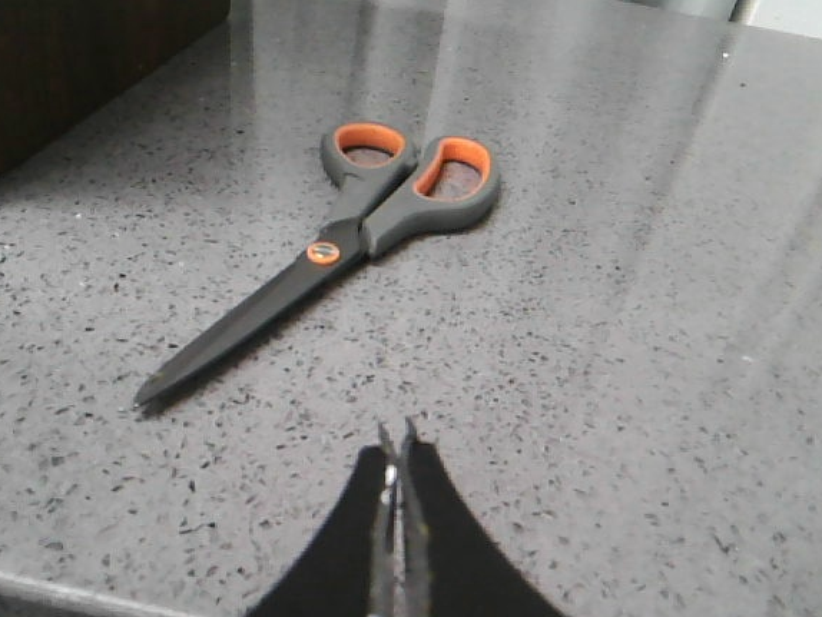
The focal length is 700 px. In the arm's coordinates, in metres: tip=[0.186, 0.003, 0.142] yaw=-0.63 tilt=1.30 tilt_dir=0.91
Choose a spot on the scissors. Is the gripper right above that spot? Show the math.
Scissors: pixel (391, 201)
Where the gripper would land: (384, 608)
Gap right in the picture: about 0.002 m
Gap up in the picture: about 0.146 m
Picture right, in the arm's axes = (cos(yaw), sin(yaw)) = (cos(-0.63), sin(-0.63)) = (0.808, -0.589)
Picture up, in the arm's axes = (-sin(yaw), cos(yaw)) = (0.589, 0.808)
Move = gap right * picture right + gap up * picture up = 0.002 * (0.808, -0.589) + 0.146 * (0.589, 0.808) = (0.088, 0.117) m
Goal = tip + move = (0.186, 0.003) + (0.088, 0.117) = (0.274, 0.120) m
Distance to move = sqrt(0.088^2 + 0.117^2) = 0.146 m
Lined up (within 0.02 m)? 0.146 >= 0.02, so no
